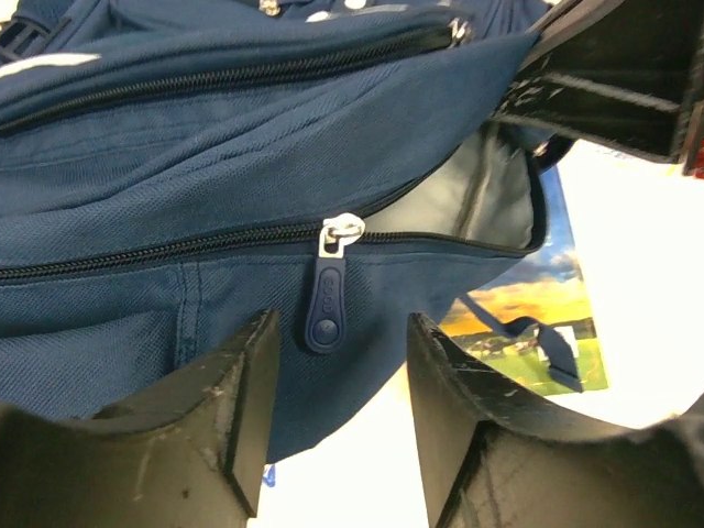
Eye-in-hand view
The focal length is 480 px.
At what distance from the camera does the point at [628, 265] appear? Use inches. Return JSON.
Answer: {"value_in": 15.4}
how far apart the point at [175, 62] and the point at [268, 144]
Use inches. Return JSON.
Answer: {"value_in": 2.0}
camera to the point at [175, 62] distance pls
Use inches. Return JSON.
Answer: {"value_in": 6.2}
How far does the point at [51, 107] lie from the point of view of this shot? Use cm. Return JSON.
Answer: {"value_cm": 16.8}
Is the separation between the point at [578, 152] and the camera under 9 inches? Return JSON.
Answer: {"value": false}
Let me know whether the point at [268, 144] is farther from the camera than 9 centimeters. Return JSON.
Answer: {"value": true}
